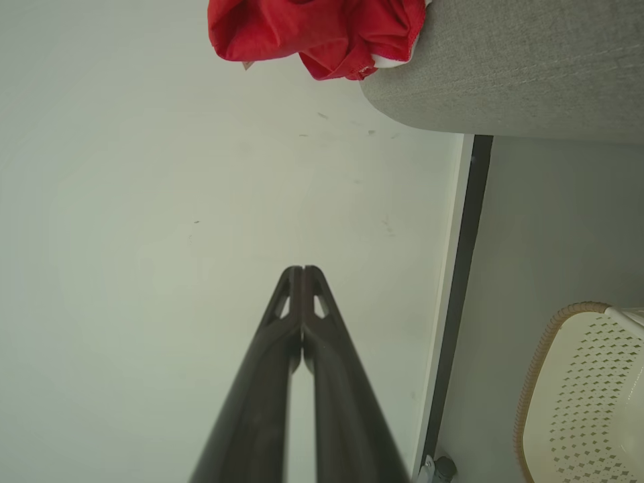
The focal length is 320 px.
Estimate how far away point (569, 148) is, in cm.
47.7
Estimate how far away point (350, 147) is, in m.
0.60
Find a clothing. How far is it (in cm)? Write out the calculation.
Position in the image: (316, 30)
Edges: (210, 40), (415, 40)
Size in pixels = 415 - 210 = 205 px
Real size ≈ 14.9 cm
Distance from the camera = focal length · real size / size in pixels = 320 · 14.9 / 205 = 23.3 cm
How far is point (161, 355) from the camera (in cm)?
73.7
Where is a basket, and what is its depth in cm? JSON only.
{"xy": [623, 396], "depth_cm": 43.0}
